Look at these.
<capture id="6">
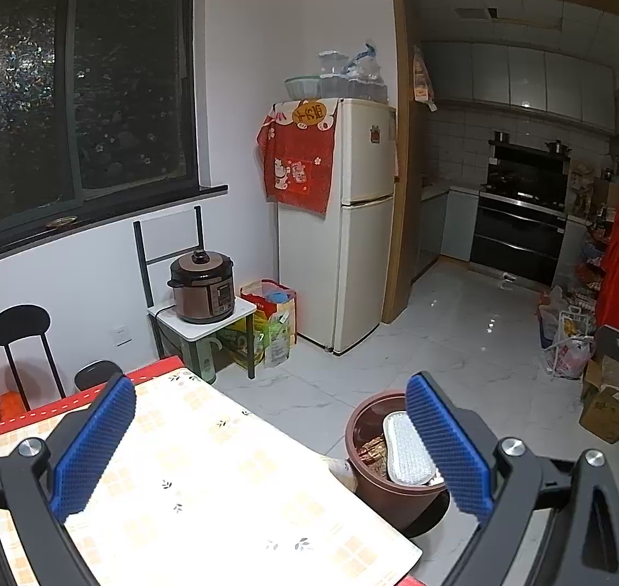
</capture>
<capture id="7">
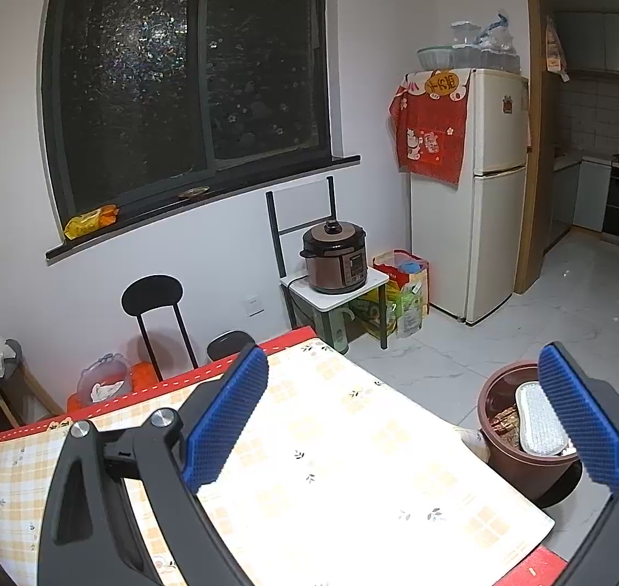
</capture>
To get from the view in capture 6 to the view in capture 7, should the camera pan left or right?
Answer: Left.
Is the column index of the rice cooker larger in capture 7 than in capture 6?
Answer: Yes.
